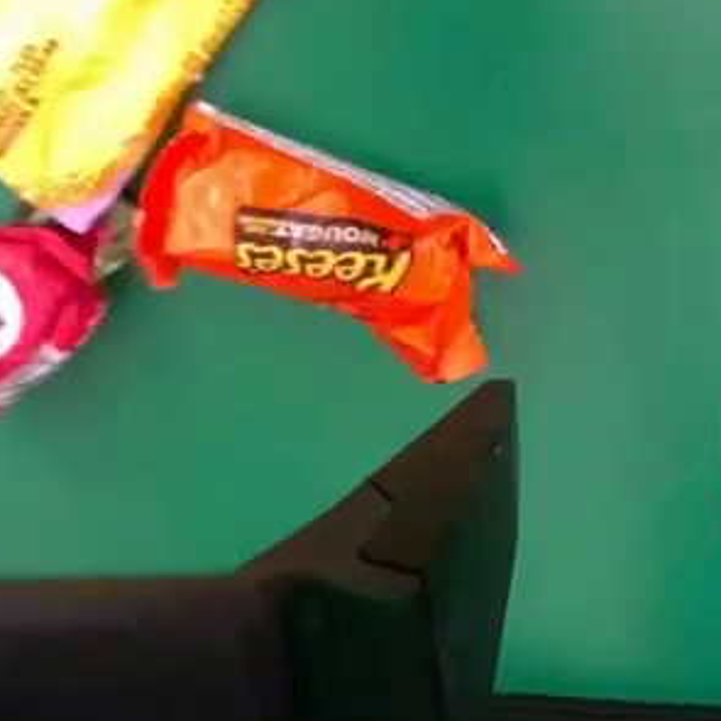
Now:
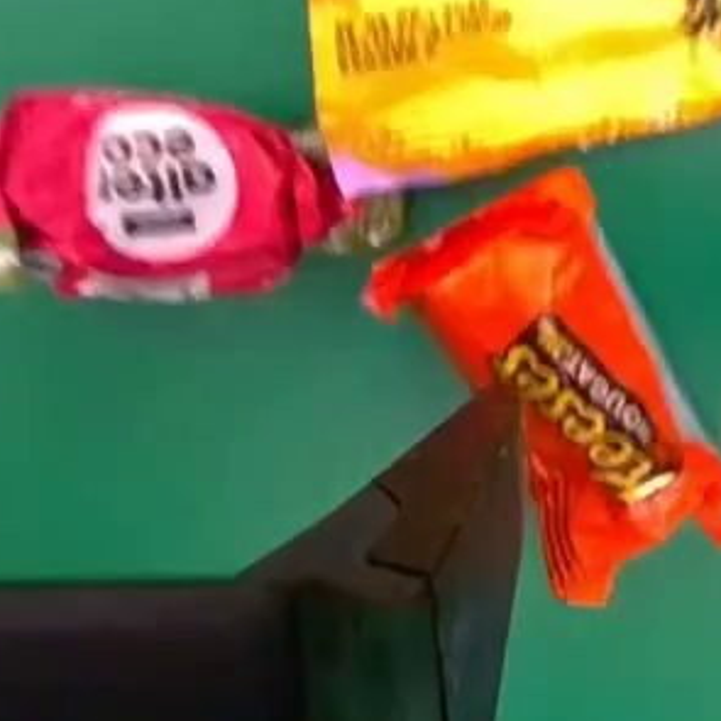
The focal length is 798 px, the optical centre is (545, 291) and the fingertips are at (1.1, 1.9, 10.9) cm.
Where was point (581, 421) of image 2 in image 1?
[315, 261]
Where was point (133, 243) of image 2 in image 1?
out of view
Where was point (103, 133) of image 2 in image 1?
out of view
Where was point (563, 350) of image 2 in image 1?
[267, 225]
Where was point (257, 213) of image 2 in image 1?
[32, 284]
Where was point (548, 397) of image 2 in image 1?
[282, 262]
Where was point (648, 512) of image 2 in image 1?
[416, 285]
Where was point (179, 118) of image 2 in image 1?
out of view
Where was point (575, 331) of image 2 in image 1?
[266, 207]
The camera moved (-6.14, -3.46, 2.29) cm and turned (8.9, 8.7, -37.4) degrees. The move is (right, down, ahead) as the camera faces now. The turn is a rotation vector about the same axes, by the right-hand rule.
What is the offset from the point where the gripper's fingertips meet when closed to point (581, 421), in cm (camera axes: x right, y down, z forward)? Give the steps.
Same point in image 1: (315, 261)
Lens distortion: small
Corrected for the turn = (315, 261) rotated by (-8.9, -8.7, 37.4) degrees = (218, 199)
Shift in x = 218 − 581 = -363 px
Pixels from centre = 218 − 545 = -327 px
Depth = (focal length × move right − pixels from centre × move ahead) / shift = (798 × (-6.14) − (-327) × 2.29) / (-363) = (-4899.72 − (-748.83)) / (-363) = -4150.89 / (-363) = 11.4 cm
Right of the camera = (x − centre x) × depth / focal length = (581 − 545) × 11.4 / 798 = 0.5 cm
Down from the camera = (y − centre y) × depth / focal length = (421 − 291) × 11.4 / 798 = 1.9 cm
From the fingertips = (right, down, depth) − fingertips = (0.5, 1.9, 11.4) − (1.1, 1.9, 10.9) = (-0.6, 0.0, 0.5) cm
Between the fingers? yes
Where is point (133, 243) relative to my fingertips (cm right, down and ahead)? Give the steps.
Same point in image 1: out of view, so can't triangulate
Depth ≈ 11.0 cm
Right of the camera = (x − centre x) × depth / focal length = (133 − 545) × 11.0 / 798 = -5.7 cm
Down from the camera = (y − centre y) × depth / focal length = (243 − 291) × 11.0 / 798 = -0.7 cm
From the fingertips = (right, down, depth) − fingertips = (-5.7, -0.7, 11.0) − (1.1, 1.9, 10.9) = (-6.8, -2.6, 0.1) cm
Between the fingers? no
